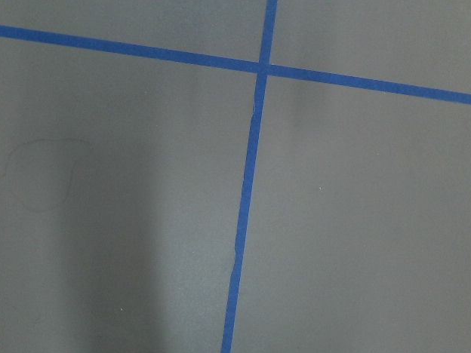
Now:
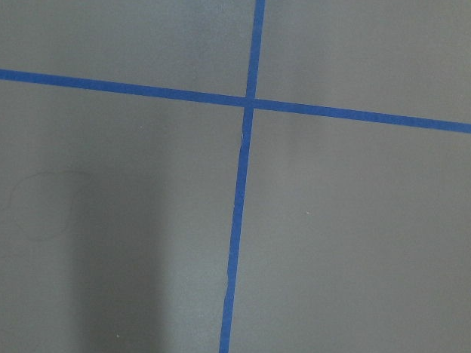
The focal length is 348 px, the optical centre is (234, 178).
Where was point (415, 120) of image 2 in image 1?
[437, 92]
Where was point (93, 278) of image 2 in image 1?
[96, 251]
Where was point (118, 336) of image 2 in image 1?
[121, 309]
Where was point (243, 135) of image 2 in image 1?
[255, 104]
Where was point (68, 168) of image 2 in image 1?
[66, 135]
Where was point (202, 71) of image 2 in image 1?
[212, 31]
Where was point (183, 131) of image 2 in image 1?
[190, 98]
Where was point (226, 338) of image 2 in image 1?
[232, 313]
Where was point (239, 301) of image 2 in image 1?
[246, 276]
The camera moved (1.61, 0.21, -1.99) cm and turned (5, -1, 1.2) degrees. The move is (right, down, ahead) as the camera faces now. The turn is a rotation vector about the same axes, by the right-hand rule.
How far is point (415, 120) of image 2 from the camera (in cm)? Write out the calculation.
Match in image 1: (437, 92)
Lens distortion: small
With the camera's turn undone = (437, 92) rotated by (-5, 1, -1.2) degrees = (440, 119)
Shift in x = 440 - 415 = 25 px
Pixels from centre = 440 - 234 = 206 px
Depth = (focal length * move right - pixels from centre * move ahead) / shift = (348 * 1.61 - 206 * (-1.99)) / 25 = (560.28 - (-409.94)) / 25 = 970.22 / 25 = 38.8 cm
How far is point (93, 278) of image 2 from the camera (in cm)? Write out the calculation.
Match in image 1: (96, 251)
Lens distortion: small
With the camera's turn undone = (96, 251) rotated by (-5, 1, -1.2) degrees = (102, 286)
Shift in x = 102 - 93 = 9 px, too small to triangulate
Estimated depth ~ 35.7 cm
